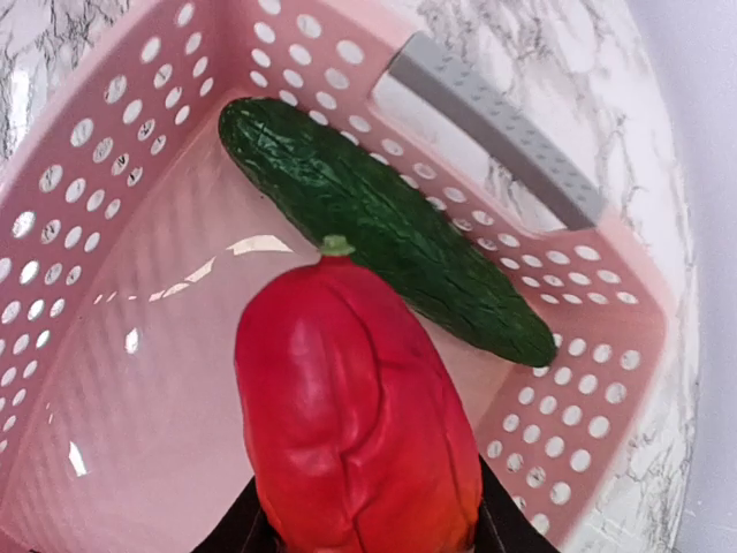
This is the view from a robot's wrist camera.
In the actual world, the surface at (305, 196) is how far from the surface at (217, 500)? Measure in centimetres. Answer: 14.2
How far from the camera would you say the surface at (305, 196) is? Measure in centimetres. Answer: 13.0
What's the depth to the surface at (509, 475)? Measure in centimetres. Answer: 15.2
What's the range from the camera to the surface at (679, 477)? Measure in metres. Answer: 0.256
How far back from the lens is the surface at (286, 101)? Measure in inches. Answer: 5.7
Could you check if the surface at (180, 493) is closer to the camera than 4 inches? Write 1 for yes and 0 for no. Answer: 0
